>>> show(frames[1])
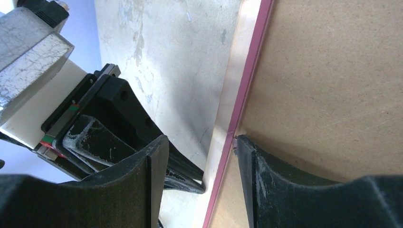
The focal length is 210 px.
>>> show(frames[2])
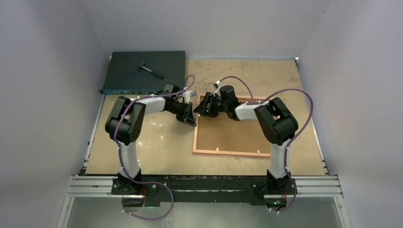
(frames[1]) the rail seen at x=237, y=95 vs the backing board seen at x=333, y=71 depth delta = 4.1 centimeters
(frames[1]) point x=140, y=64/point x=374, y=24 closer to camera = point x=374, y=24
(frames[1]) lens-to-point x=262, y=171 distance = 8.6 centimeters
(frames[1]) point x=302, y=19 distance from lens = 10.3 centimeters
